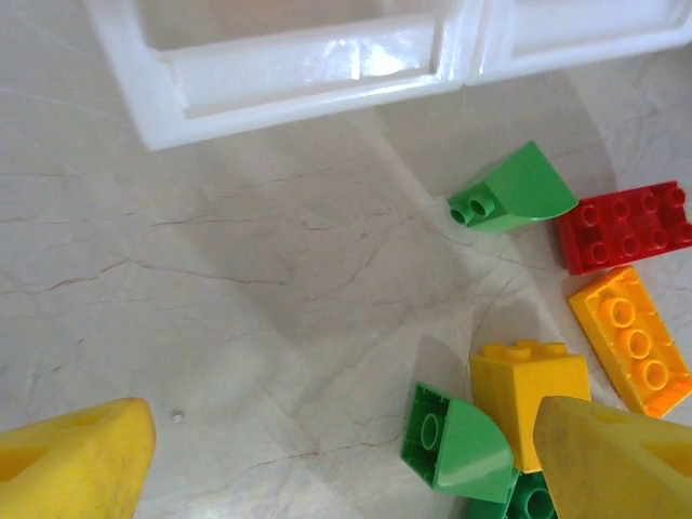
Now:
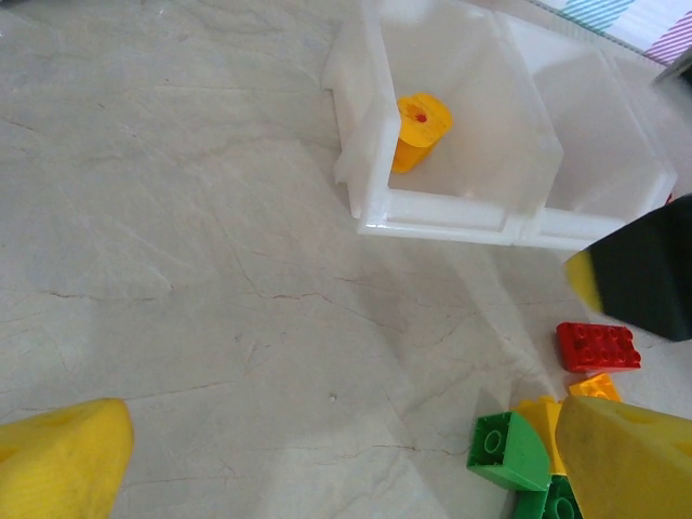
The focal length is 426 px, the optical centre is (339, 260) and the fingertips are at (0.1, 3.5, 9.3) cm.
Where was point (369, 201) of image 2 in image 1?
[123, 94]
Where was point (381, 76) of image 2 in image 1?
out of view
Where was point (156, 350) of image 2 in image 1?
out of view
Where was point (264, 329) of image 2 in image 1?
[45, 343]
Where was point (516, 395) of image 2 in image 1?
[482, 331]
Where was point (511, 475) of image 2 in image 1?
[451, 489]
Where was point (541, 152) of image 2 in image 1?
out of view
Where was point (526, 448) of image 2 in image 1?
[471, 450]
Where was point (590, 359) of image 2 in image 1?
[603, 260]
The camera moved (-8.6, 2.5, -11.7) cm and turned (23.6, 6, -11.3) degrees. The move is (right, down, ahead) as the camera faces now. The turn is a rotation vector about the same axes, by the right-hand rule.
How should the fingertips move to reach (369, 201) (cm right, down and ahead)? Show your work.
Match in image 1: (123, 94)
Lens distortion: small
Corrected for the turn = (123, 94) rotated by (-23.6, -6, 11.3) degrees = (105, 231)
Parallax in x = 105 − 369 = -264 px
Pixels from centre = 105 − 339 = -234 px
Depth = (focal length × move right − pixels from centre × move ahead) ÷ parallax = (426 × (-8.6) − (-234) × (-11.7)) ÷ (-264) = (-3663.6 − 2737.8) ÷ (-264) = -6401.4 ÷ (-264) = 24.2 cm
Right of the camera = (x − centre x) × depth ÷ focal length = (369 − 339) × 24.2 ÷ 426 = 1.7 cm
Down from the camera = (y − centre y) × depth ÷ focal length = (201 − 260) × 24.2 ÷ 426 = -3.4 cm
From the fingertips = (right, down, depth) − fingertips = (1.7, -3.4, 24.2) − (0.1, 3.5, 9.3) = (1.6, -6.9, 14.9) cm
Between the fingers? no
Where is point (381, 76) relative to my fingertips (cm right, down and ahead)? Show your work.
Match in image 1: out of view, so can't triangulate
Estimated depth ≈ 24.5 cm
Right of the camera = (x − centre x) × depth ÷ focal length = (381 − 339) × 24.5 ÷ 426 = 2.4 cm
Down from the camera = (y − centre y) × depth ÷ focal length = (76 − 260) × 24.5 ÷ 426 = -10.6 cm
From the fingertips = (right, down, depth) − fingertips = (2.4, -10.6, 24.5) − (0.1, 3.5, 9.3) = (2.3, -14.1, 15.2) cm
Between the fingers? no
